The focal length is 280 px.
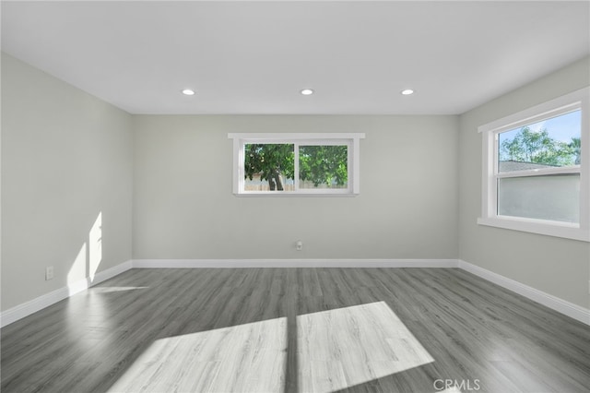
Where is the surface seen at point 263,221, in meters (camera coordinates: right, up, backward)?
(-0.50, -0.40, -4.48)

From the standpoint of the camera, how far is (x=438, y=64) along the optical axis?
2701 millimetres

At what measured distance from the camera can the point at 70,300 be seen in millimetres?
3064

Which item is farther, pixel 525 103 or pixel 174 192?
pixel 174 192

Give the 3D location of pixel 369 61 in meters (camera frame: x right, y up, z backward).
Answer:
(0.69, 1.26, -2.65)

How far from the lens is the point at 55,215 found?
3.01 m

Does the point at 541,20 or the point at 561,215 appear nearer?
the point at 541,20

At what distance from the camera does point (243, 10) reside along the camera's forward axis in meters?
1.92

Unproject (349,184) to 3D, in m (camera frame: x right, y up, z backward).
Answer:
(0.89, 0.19, -4.58)

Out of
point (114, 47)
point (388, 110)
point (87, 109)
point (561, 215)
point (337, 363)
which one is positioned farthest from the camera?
point (388, 110)

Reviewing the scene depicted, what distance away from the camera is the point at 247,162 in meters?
4.64

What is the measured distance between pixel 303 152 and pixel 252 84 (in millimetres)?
1651

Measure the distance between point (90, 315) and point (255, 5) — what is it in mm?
3018

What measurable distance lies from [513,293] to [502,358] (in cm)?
171

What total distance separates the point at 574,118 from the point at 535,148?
1.67ft

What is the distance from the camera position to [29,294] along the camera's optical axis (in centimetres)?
270

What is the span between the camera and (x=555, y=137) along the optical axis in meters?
2.98

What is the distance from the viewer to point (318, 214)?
14.7ft

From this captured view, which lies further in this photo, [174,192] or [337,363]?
[174,192]

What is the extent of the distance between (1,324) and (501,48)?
486cm

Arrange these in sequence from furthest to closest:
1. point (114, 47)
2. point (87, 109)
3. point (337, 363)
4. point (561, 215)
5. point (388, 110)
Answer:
point (388, 110), point (87, 109), point (561, 215), point (114, 47), point (337, 363)

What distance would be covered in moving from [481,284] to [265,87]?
3633 mm

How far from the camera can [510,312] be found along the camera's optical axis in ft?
9.00
